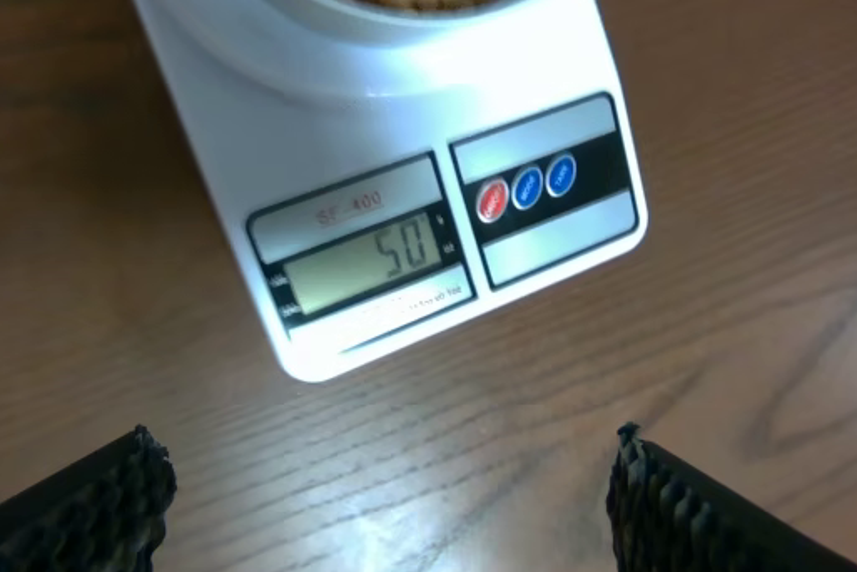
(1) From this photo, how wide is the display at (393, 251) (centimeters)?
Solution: approximately 1.8 centimeters
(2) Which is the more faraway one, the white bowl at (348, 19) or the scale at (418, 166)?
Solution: the scale
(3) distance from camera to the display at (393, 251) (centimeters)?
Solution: approximately 18.7 centimeters
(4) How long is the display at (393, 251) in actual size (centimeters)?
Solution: approximately 5.2 centimeters
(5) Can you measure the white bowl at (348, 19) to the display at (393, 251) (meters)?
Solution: approximately 0.080 meters
